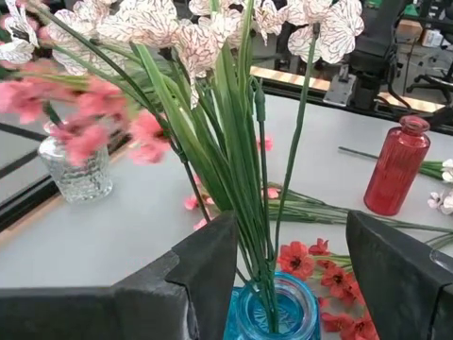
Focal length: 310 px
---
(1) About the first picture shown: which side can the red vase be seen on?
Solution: right
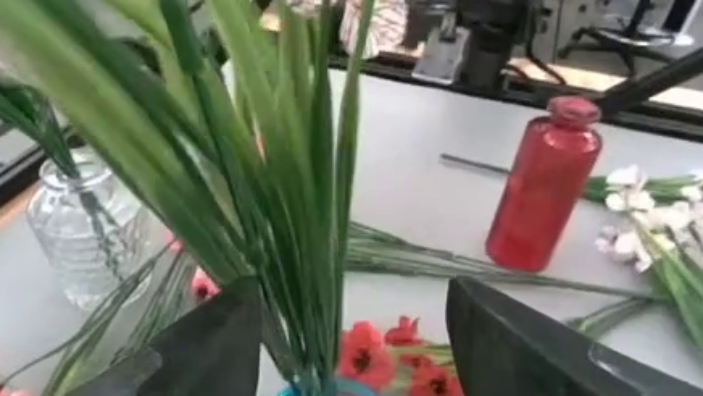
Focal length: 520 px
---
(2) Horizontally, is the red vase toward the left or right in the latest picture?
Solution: right
